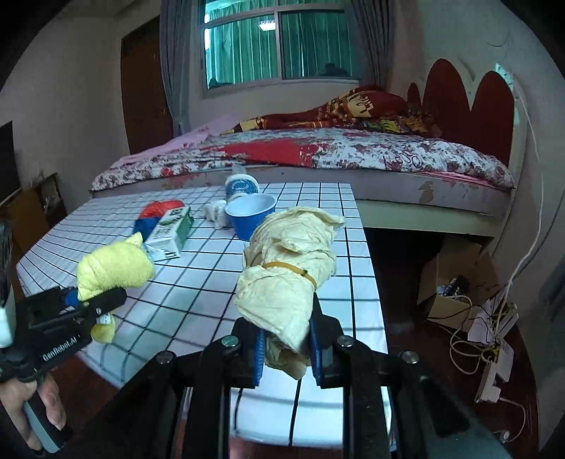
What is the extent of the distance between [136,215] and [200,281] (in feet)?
1.299

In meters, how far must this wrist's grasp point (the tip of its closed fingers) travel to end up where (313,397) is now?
0.088

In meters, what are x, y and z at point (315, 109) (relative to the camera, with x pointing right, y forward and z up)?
(0.238, 1.422, 1.015)

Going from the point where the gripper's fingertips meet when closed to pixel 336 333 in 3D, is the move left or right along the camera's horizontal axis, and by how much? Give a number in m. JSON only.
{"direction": "right", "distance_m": 0.021}

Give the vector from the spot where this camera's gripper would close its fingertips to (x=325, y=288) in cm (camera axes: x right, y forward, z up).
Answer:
(4.5, 11.1, -1.6)

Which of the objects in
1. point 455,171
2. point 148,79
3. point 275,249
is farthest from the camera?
point 148,79

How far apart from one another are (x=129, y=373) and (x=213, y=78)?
248.8 cm

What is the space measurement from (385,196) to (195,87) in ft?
7.311

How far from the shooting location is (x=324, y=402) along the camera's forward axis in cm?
13.3

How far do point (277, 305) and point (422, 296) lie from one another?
784mm

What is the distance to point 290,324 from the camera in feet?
0.274

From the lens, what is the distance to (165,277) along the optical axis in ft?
0.920

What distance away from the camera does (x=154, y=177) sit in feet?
2.223

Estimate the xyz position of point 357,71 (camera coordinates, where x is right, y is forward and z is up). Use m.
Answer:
(0.698, 1.503, 1.633)

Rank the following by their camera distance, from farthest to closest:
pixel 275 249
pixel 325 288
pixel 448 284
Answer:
pixel 448 284, pixel 325 288, pixel 275 249

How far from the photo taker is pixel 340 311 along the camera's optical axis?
0.689 feet

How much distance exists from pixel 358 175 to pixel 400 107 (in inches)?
37.37

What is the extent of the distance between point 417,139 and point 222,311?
1.124m

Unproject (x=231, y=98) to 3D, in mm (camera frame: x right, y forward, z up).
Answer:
(-516, 1747, 1420)

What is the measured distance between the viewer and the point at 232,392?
5.68 inches

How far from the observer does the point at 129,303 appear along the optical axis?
0.236 meters

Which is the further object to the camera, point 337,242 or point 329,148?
point 329,148

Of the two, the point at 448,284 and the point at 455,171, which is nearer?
the point at 455,171

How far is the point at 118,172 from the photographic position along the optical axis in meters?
0.736

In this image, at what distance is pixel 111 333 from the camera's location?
142 mm

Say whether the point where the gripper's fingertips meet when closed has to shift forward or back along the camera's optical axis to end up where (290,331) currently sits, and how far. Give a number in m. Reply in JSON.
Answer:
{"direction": "back", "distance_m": 0.047}
